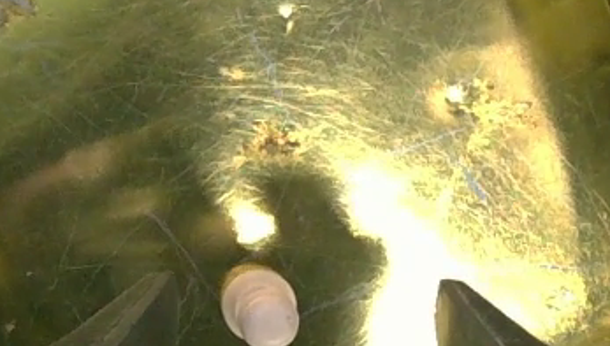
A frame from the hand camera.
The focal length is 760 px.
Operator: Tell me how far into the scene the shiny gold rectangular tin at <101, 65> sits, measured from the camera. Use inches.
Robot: Approximately 6.7 in.
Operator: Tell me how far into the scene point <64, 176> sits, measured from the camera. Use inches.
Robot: Approximately 6.6 in.
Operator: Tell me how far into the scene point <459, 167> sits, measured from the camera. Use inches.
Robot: Approximately 7.2 in.
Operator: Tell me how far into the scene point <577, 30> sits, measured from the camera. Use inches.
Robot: Approximately 7.3 in.
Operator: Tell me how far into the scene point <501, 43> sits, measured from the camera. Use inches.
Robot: Approximately 7.2 in.
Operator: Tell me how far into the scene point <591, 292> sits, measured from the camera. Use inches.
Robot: Approximately 7.4 in.
